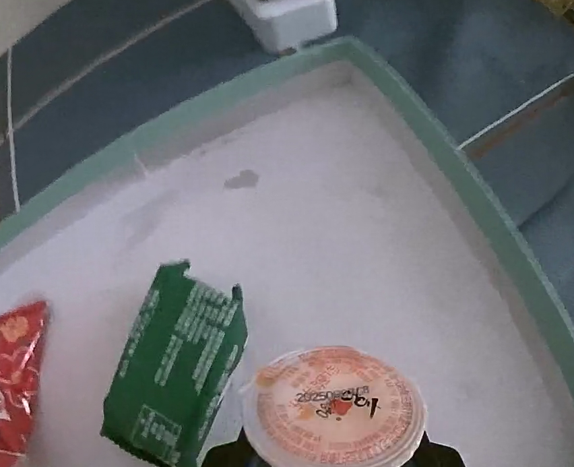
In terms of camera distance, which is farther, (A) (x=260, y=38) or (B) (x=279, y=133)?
(A) (x=260, y=38)

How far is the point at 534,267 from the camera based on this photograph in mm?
133

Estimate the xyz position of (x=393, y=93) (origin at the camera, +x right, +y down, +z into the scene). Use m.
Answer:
(0.049, -0.069, 0.187)

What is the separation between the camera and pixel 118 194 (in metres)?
0.22

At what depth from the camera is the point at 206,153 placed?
215mm

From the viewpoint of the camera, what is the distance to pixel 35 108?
0.28 metres

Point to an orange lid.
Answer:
[336,410]

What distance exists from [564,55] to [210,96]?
223 millimetres

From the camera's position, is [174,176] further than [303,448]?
Yes

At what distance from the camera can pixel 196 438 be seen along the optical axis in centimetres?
13.8

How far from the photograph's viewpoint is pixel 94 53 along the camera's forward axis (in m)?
0.29

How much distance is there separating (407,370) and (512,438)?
53 mm

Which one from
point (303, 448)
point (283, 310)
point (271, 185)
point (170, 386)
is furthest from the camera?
point (271, 185)

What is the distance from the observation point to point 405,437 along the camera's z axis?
0.08 metres

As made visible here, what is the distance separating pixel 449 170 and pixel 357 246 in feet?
0.17

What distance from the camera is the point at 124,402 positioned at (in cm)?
14.3

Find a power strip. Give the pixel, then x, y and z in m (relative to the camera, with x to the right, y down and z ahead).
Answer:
(299, 20), at (0.005, -0.130, 0.229)

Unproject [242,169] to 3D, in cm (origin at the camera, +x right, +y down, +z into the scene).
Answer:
(-2.3, -3.2, 20.7)

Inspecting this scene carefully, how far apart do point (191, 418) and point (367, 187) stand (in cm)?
12.5
